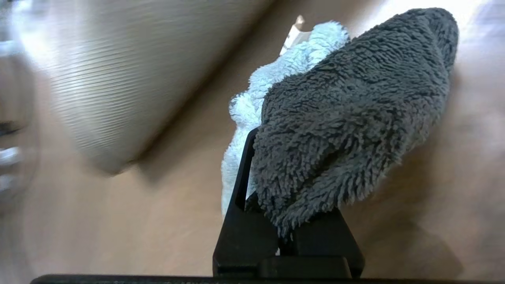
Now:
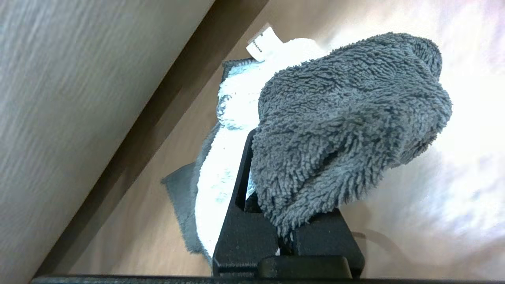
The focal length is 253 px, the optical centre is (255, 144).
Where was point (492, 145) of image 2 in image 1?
out of view
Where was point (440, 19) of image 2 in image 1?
out of view
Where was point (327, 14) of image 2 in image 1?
out of view
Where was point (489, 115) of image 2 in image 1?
out of view
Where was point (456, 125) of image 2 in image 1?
out of view
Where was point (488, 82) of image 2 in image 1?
out of view
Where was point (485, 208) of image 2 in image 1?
out of view
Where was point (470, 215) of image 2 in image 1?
out of view
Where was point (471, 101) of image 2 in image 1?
out of view
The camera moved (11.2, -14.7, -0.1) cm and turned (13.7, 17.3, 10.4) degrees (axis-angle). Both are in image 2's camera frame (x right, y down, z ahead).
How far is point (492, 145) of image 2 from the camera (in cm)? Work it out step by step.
In image 1: out of view, so can't triangulate
Depth by eye ≈ 12.4 cm
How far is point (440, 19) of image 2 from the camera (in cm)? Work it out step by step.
In image 1: out of view, so can't triangulate
Depth by eye ≈ 13.4 cm
